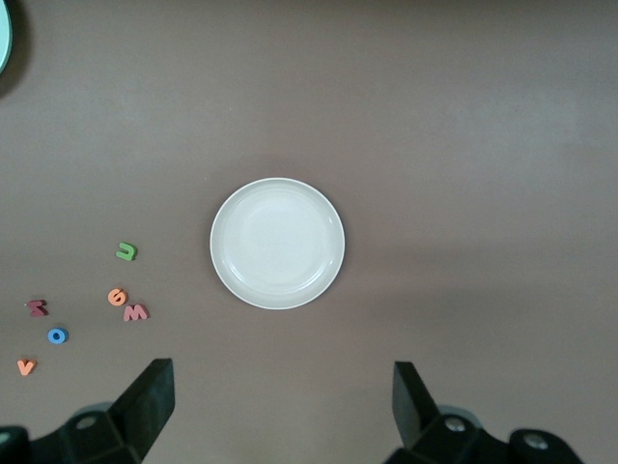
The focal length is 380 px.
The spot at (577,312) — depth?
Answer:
62.1 cm
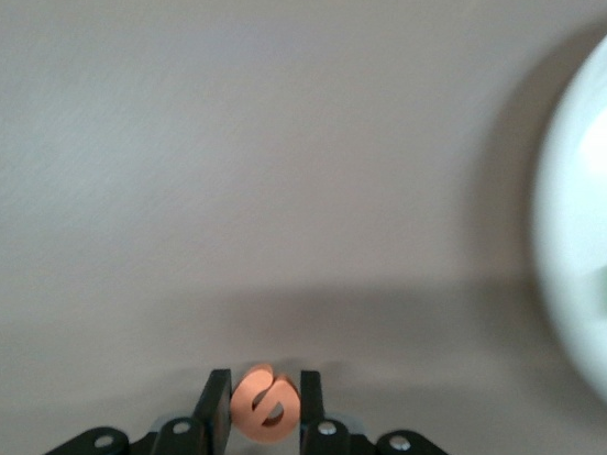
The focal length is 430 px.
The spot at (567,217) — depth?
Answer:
17.9 cm
